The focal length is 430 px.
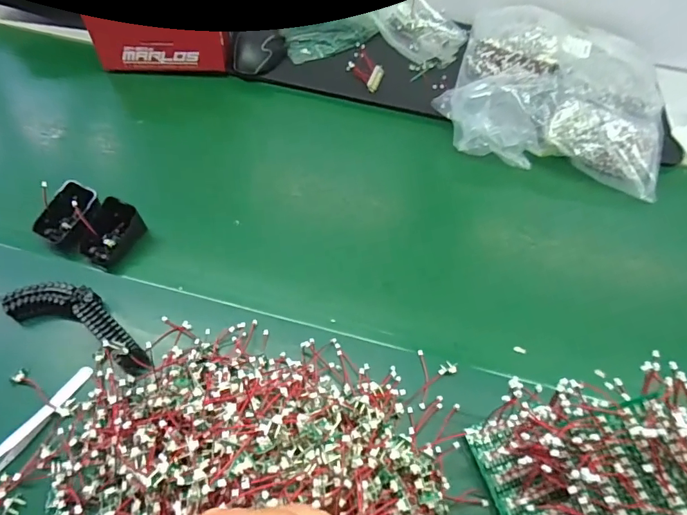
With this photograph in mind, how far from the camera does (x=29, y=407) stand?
1.239ft

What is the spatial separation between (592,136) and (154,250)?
1.925 feet

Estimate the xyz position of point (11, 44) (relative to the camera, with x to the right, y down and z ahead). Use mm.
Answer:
(-617, -397, 802)

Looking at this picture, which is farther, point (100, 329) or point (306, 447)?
point (100, 329)

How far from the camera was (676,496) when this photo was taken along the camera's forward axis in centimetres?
29.3

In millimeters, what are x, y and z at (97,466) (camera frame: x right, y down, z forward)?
(-196, 166, 343)

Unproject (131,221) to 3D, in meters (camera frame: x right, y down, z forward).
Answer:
(-0.230, -0.039, 0.468)

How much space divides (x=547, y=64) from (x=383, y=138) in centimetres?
29.1

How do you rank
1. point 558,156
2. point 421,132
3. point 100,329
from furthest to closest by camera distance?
1. point 421,132
2. point 558,156
3. point 100,329

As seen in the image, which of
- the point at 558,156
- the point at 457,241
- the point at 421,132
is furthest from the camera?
the point at 457,241

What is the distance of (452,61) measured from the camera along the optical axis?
2.518 feet

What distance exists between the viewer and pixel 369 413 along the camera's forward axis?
356 millimetres

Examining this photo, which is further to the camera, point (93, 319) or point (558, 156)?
point (558, 156)

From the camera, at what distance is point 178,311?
1.461 feet

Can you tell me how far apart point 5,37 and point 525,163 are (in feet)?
3.06

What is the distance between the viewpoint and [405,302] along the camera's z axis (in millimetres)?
786

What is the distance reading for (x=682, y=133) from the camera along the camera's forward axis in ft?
2.18

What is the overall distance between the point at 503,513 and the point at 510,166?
443mm

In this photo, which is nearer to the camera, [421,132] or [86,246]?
[86,246]

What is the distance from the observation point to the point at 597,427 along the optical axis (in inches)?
12.69

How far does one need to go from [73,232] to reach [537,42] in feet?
2.37

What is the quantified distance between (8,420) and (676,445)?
1.713 ft

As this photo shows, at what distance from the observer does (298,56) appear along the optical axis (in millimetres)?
725
